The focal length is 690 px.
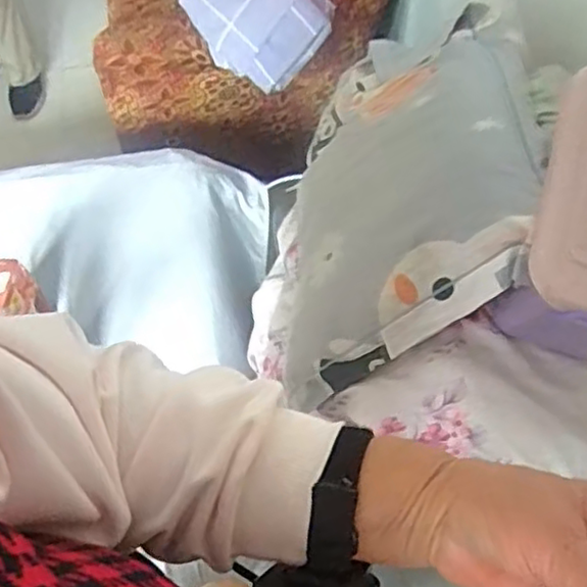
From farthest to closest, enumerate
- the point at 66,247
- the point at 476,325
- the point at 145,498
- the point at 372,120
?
the point at 66,247 → the point at 372,120 → the point at 476,325 → the point at 145,498

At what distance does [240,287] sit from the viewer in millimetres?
1370

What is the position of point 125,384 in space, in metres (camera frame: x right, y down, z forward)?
(-0.078, 0.043, 0.318)

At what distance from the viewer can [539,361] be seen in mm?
742

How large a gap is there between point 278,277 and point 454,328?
385 mm

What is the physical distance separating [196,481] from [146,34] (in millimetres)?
1293

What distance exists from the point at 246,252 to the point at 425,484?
3.553ft

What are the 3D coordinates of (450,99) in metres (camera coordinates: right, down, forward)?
(0.169, -0.203, 0.783)

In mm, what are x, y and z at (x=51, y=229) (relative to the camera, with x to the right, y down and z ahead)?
(-457, -115, 1339)

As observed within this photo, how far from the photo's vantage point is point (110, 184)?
1.321 metres

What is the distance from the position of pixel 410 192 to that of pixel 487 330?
0.169 meters

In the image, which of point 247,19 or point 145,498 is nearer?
point 145,498

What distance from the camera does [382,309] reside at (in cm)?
75.4

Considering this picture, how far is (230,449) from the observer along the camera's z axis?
29.8 cm

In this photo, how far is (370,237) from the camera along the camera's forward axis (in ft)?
2.596

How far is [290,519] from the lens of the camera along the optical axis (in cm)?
30.0

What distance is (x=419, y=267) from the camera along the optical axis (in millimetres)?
724

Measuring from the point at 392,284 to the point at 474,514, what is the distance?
475 millimetres

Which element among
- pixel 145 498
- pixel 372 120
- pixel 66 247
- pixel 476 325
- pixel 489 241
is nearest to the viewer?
pixel 145 498

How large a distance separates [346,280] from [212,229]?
0.589m

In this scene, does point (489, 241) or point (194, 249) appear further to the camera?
point (194, 249)

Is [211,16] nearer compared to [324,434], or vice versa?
[324,434]

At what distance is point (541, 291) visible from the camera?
2.131 feet
